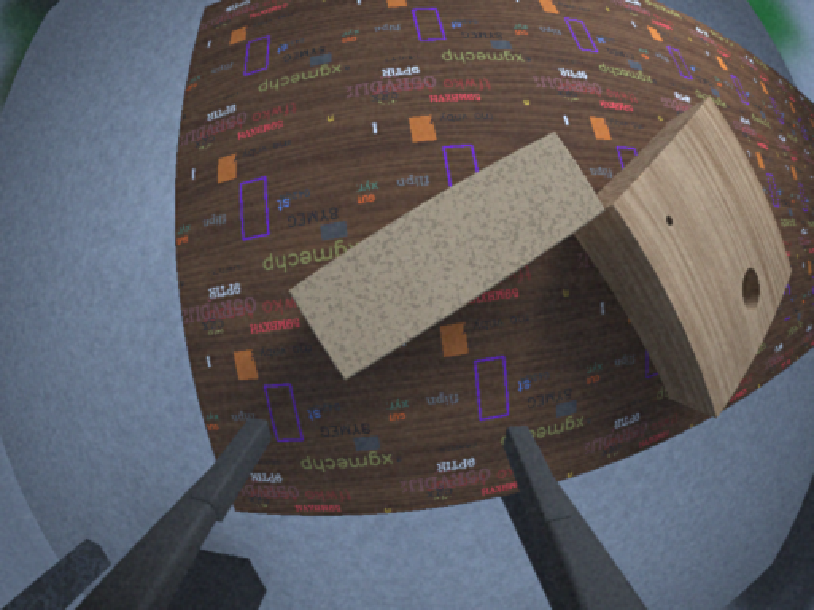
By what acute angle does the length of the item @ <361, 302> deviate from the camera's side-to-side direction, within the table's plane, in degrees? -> Approx. 32 degrees.
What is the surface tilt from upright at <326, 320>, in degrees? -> Approx. 90 degrees.
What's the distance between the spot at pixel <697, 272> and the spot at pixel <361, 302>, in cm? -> Approx. 21.3 cm.
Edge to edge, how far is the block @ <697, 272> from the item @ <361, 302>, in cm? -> Approx. 1.8 cm.
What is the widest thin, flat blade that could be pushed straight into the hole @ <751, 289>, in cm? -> Approx. 3.5 cm.
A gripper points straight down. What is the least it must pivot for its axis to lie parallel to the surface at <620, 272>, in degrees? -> Approx. 0 degrees.
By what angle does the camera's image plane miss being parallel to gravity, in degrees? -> Approx. 88 degrees.
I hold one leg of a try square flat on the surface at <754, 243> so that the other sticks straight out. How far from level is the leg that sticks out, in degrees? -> Approx. 90 degrees.
